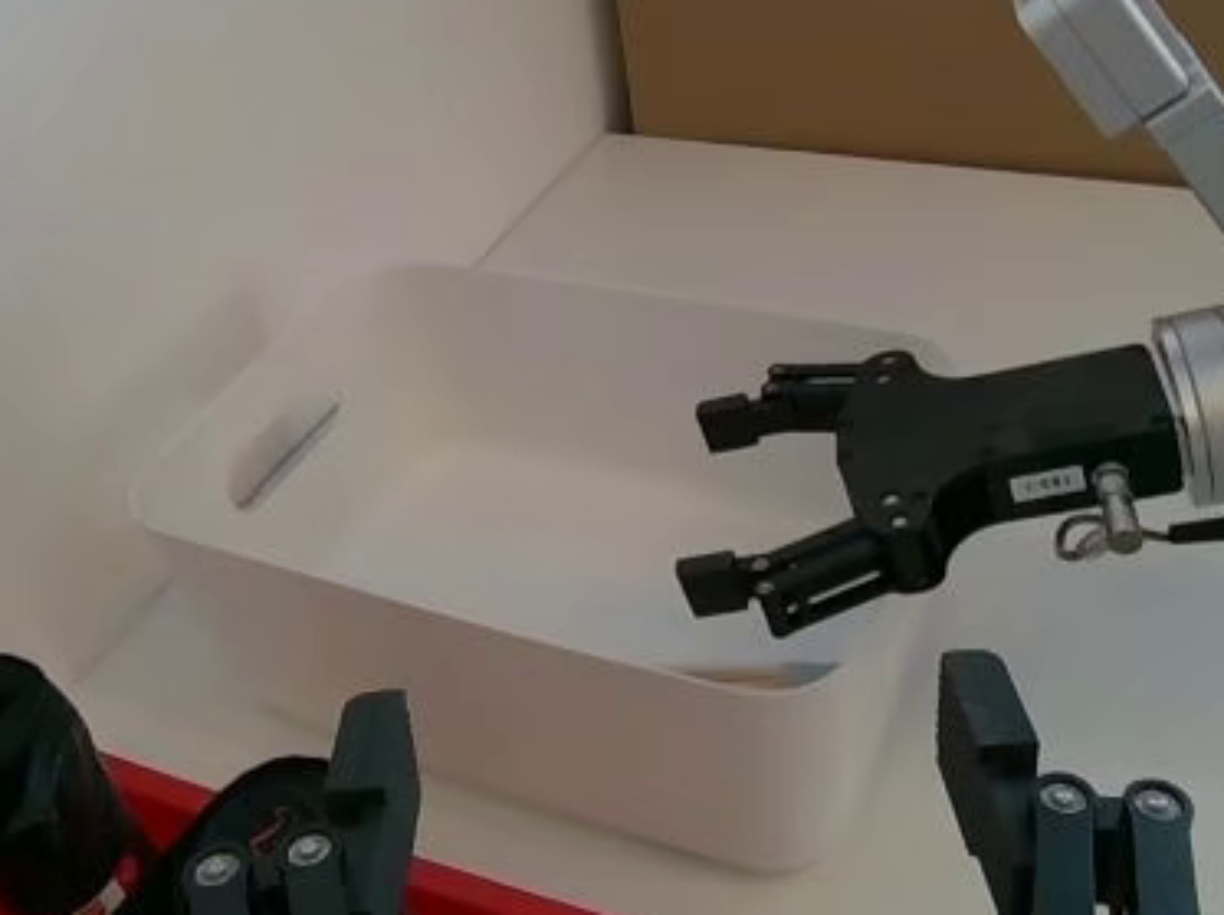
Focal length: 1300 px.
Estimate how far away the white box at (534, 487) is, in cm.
56.3
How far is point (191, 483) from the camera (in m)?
0.541
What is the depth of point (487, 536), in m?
0.624
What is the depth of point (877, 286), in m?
0.756
